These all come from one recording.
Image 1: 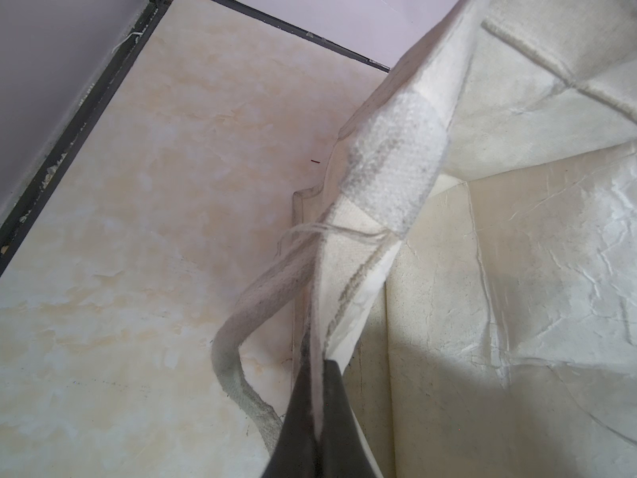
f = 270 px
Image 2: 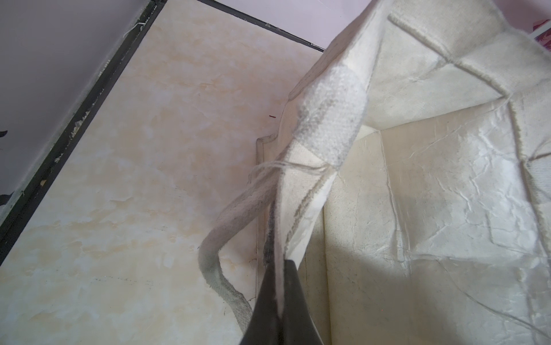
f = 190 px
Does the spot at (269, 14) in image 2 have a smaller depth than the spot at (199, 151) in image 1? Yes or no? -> no
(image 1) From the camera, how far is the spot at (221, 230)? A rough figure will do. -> 13 inches
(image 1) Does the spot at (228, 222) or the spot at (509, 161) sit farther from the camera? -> the spot at (228, 222)
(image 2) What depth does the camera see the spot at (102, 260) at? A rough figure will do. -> 10 inches
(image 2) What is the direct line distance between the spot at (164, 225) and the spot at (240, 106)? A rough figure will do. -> 9 inches
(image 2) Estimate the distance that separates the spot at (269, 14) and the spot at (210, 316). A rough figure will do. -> 23 inches
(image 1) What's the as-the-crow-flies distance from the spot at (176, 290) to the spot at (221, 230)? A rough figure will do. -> 3 inches
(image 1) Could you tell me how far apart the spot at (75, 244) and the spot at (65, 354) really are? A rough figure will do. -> 4 inches
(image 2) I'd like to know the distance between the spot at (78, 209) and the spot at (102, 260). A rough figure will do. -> 3 inches
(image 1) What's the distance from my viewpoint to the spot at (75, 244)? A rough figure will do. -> 11 inches
